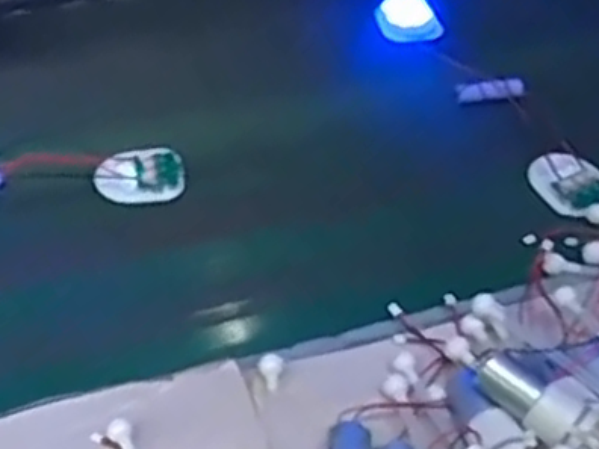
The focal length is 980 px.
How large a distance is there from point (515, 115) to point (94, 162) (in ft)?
0.98

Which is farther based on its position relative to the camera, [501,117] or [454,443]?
[501,117]

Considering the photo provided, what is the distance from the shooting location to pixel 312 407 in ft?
1.77

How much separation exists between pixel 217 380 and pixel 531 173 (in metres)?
0.28

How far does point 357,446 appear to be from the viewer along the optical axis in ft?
1.63

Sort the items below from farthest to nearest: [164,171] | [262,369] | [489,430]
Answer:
[164,171], [262,369], [489,430]

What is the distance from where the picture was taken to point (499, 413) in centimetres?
48.1

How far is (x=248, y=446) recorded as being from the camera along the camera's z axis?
0.52 meters

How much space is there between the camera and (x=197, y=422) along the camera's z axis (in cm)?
52.7

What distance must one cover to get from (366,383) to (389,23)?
1.194 feet

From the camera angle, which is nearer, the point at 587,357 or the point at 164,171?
the point at 587,357

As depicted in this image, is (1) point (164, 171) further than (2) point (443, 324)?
Yes

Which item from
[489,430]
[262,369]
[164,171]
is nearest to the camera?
[489,430]

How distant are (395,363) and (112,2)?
423mm

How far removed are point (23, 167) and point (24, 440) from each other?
218 millimetres

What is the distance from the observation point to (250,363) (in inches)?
21.80

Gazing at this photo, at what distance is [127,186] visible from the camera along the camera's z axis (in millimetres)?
662

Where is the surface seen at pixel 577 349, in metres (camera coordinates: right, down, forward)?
(0.148, 0.067, 0.524)

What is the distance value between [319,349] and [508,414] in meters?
0.12

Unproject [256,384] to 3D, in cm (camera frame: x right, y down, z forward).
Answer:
(-2.4, 8.9, 54.6)

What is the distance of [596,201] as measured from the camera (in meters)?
0.66

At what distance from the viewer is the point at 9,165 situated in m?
0.66

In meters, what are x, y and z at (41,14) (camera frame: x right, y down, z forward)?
(-0.209, -0.170, 0.792)
